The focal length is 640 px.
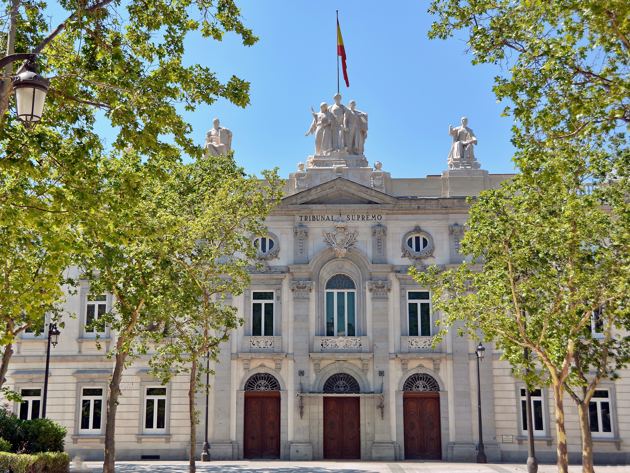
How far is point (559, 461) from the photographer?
18.3 metres

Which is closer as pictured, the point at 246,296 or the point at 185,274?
the point at 185,274

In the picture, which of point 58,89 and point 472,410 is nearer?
point 58,89

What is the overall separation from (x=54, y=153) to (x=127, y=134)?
1.45 metres

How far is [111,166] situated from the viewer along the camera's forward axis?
17.2 m

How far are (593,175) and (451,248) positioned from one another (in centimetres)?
1117

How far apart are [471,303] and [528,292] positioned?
1.87m

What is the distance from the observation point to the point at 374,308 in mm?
29879

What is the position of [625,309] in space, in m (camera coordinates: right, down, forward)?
(8.76, 2.05, 18.17)

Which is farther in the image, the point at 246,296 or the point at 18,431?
the point at 246,296

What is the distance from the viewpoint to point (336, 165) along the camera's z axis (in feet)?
104

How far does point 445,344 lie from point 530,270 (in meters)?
10.4

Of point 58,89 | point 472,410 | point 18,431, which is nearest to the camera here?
point 58,89

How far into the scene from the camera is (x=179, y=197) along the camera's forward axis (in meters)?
24.0

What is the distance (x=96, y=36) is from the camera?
40.7 ft

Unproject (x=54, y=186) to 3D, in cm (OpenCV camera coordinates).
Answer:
(-485, -93, 1200)

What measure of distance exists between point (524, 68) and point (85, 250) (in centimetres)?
943

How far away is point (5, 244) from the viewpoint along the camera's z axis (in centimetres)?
1349

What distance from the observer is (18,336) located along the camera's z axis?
1186 inches

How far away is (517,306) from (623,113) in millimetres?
7817

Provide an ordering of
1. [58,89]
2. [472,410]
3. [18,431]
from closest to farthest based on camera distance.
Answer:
[58,89], [18,431], [472,410]

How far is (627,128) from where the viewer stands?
11.7 meters

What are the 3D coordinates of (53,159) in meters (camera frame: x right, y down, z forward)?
(-4.99, -1.47, 12.30)
